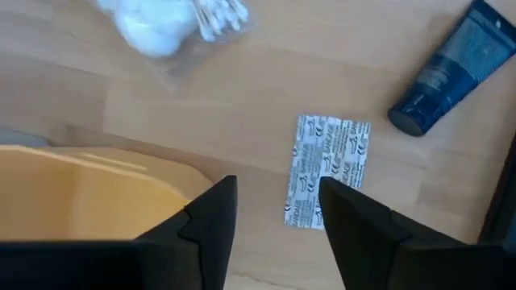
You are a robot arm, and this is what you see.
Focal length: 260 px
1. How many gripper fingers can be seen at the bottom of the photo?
Two gripper fingers
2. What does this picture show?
A black two-fingered gripper is above a light wooden surface holding a small white packet with dark printing, a dark blue tube, a clear bag with white items in it, and part of a yellow-orange container.
3. Looking through the wrist camera, do I go up or down to face the dark tube @ (x=455, y=68) head-on?
Up
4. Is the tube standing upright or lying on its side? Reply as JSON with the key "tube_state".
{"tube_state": "lying on its side"}
